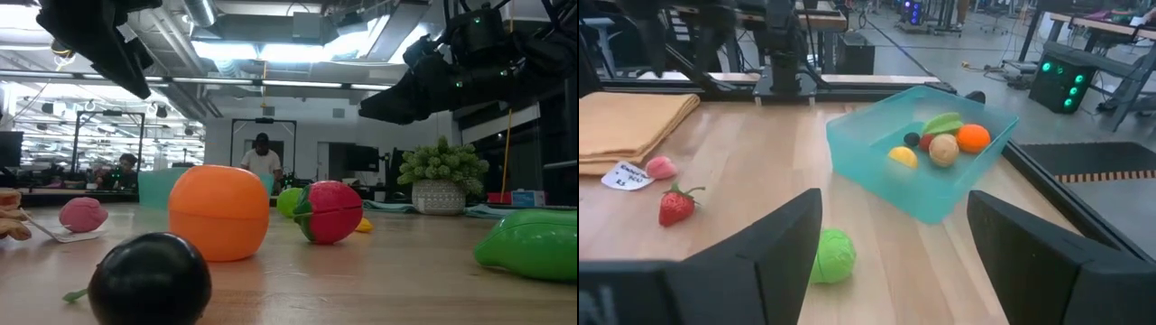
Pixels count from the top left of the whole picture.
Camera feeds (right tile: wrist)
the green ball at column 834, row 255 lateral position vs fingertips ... 3.9 cm to the left
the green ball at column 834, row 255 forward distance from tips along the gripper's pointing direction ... 11.3 cm
